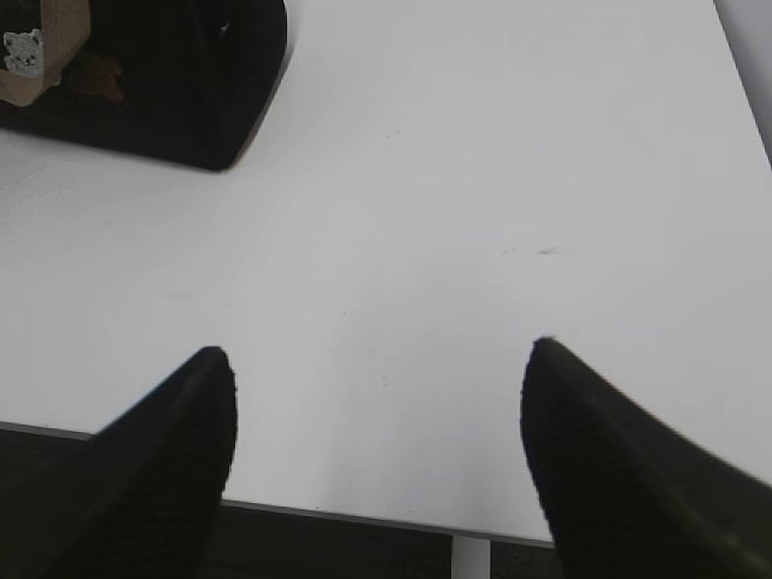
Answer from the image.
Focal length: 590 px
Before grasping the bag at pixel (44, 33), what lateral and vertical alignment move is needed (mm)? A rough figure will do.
left 196 millimetres / up 54 millimetres
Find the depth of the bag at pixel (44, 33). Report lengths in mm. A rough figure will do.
approximately 355 millimetres
